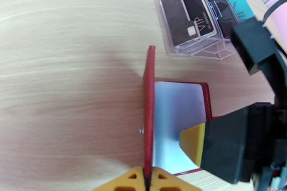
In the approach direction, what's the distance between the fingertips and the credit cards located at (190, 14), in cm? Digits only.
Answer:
13.5
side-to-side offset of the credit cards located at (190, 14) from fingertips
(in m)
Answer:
0.053 right
